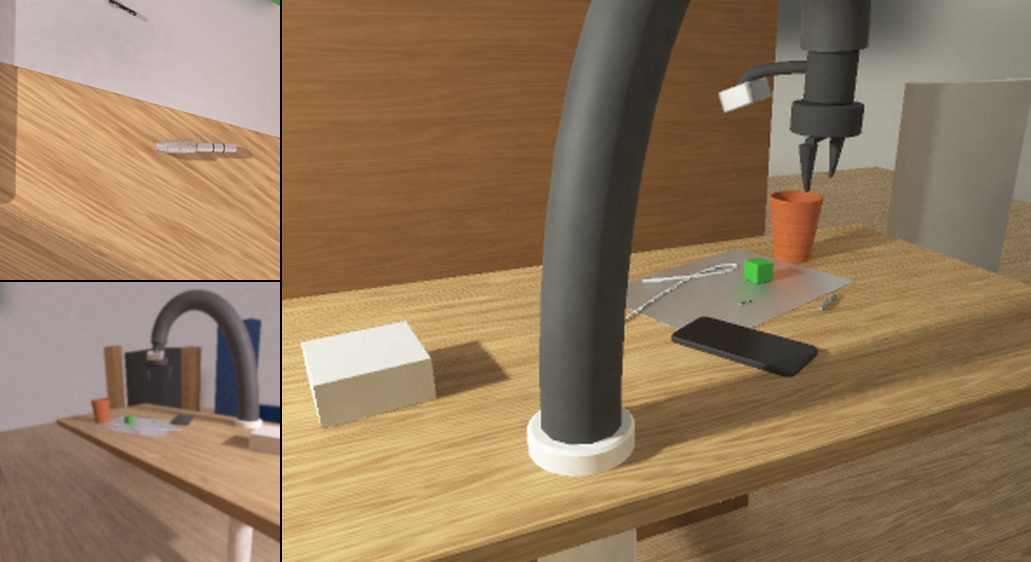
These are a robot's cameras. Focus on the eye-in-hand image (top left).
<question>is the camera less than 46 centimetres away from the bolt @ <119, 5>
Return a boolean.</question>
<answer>true</answer>
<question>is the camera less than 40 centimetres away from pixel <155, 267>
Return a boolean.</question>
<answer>true</answer>
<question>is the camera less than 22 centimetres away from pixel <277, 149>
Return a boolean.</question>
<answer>false</answer>
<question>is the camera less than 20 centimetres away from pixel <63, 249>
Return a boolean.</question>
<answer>false</answer>
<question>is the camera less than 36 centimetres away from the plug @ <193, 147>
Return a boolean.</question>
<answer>true</answer>
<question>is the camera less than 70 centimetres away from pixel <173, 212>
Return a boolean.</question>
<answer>true</answer>
